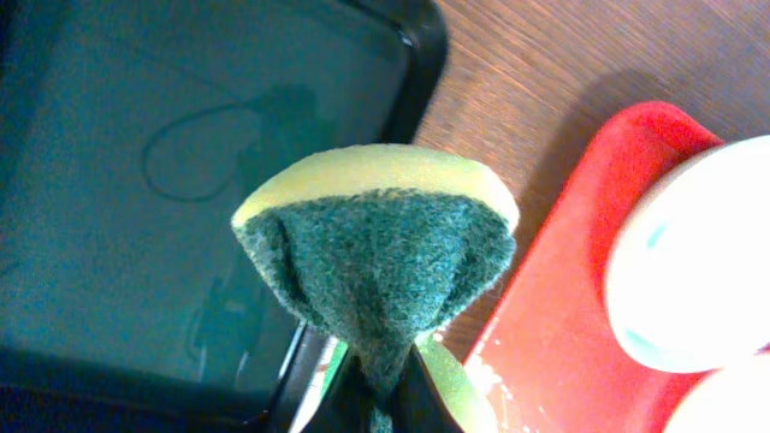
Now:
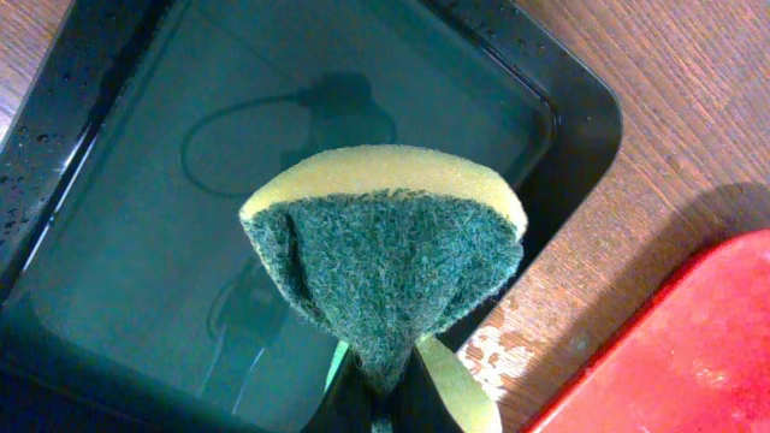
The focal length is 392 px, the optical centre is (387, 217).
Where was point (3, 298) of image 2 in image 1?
out of view
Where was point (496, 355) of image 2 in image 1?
hidden
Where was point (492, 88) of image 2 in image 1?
[344, 22]
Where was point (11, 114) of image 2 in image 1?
out of view
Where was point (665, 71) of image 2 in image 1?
out of view
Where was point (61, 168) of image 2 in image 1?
out of view
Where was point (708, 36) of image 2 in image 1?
out of view
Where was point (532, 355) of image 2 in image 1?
hidden
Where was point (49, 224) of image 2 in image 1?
out of view
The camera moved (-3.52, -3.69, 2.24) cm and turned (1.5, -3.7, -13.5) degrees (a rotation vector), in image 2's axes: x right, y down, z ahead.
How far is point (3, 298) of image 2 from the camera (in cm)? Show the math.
Same point in image 1: out of view, so can't triangulate
Estimated depth: about 18.1 cm
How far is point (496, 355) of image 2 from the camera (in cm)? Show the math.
Same point in image 1: hidden, so can't triangulate
Estimated depth: about 23.0 cm
